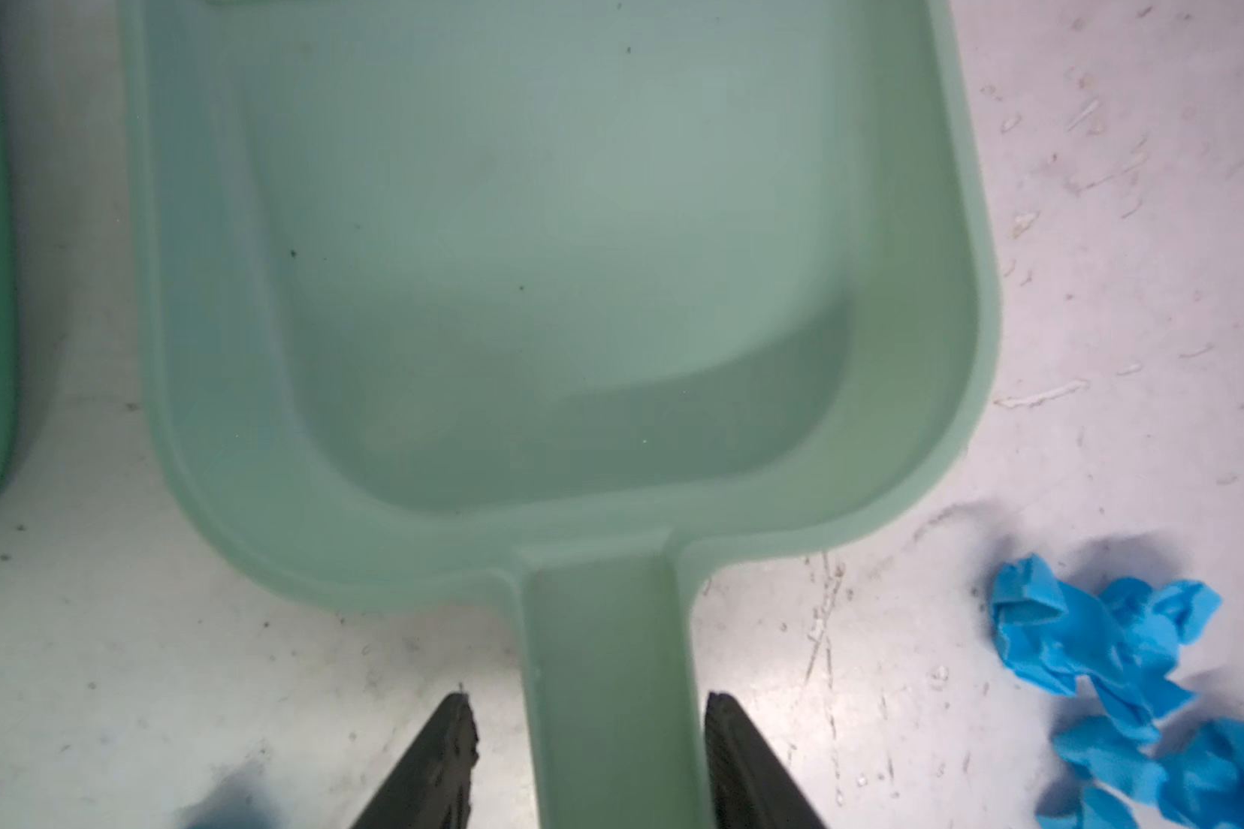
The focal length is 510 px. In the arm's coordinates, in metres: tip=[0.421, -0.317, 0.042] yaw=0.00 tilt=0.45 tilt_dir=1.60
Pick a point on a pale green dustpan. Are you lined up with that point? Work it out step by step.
Pale green dustpan: pixel (569, 295)
Spot straight below the gripper: (589, 730)
Offset right in the picture ≈ -0.004 m
Offset up in the picture ≈ 0.079 m
Picture right, in the arm's axes = (cos(yaw), sin(yaw)) = (cos(0.00), sin(0.00)) = (1.000, 0.000)
Picture up, in the arm's axes = (-sin(yaw), cos(yaw)) = (0.000, 1.000)
Move = offset right * picture right + offset up * picture up = -0.004 * (1.000, 0.000) + 0.079 * (0.000, 1.000) = (-0.004, 0.079) m
Goal = tip + move = (0.421, -0.317) + (-0.004, 0.079) = (0.417, -0.238) m
Distance to move = sqrt((-0.004)^2 + 0.079^2) = 0.079 m
Lined up (within 0.02 m)? 0.079 >= 0.02, so no
